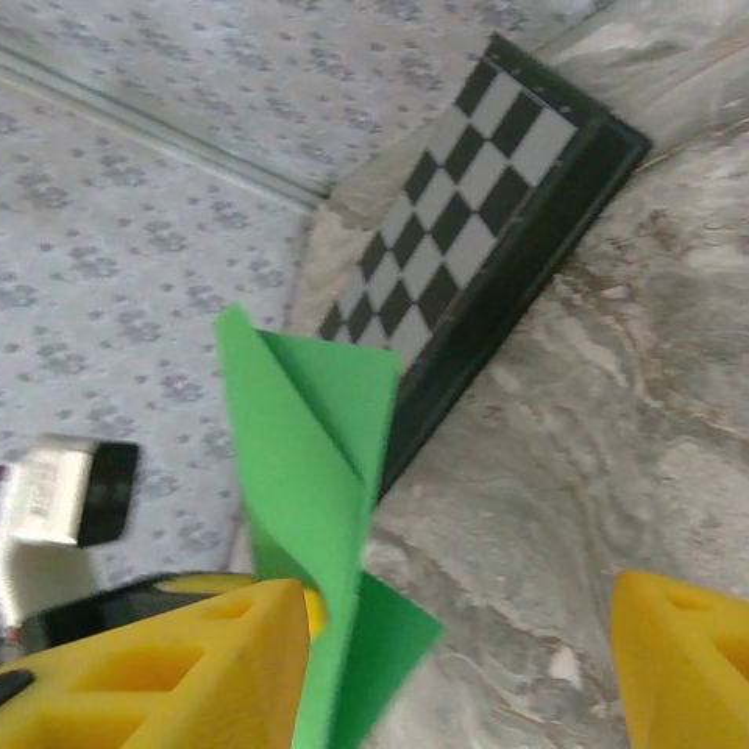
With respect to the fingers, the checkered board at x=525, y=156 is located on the right.
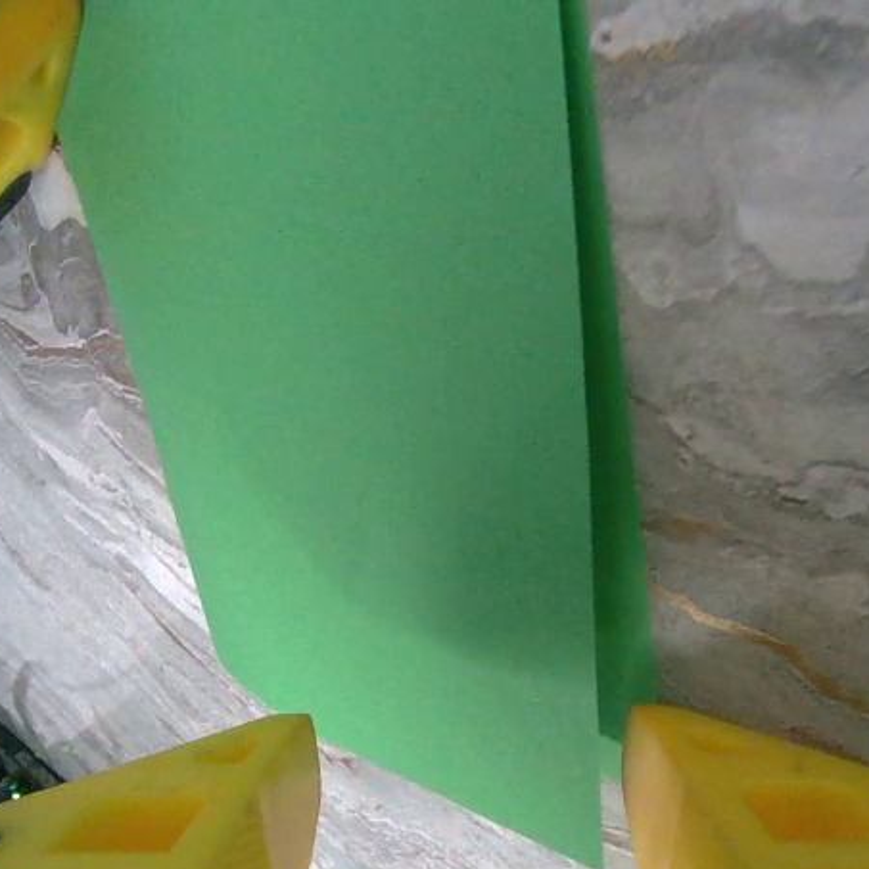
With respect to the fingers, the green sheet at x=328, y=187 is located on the left.
